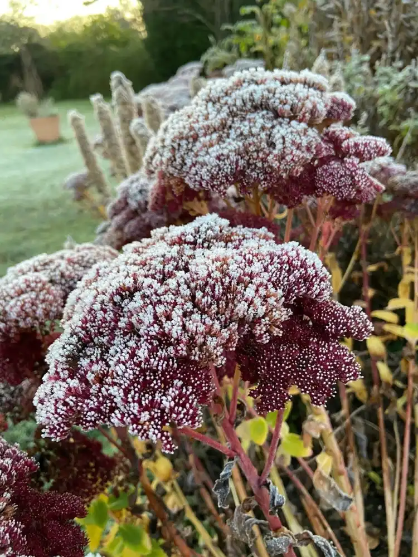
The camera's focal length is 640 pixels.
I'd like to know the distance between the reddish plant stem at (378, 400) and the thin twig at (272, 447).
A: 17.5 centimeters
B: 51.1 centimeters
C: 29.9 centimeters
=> A
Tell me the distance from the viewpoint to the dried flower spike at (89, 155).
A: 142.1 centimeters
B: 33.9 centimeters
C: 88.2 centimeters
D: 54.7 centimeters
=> C
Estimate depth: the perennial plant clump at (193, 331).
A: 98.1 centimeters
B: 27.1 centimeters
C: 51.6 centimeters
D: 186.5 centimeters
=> B
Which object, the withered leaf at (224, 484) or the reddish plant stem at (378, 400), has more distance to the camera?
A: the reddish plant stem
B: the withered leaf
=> A
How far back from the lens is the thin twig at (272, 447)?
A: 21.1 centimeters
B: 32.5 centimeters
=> B
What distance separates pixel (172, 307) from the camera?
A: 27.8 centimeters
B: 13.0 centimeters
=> A
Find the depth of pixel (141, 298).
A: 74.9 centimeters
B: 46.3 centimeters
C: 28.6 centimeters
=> C
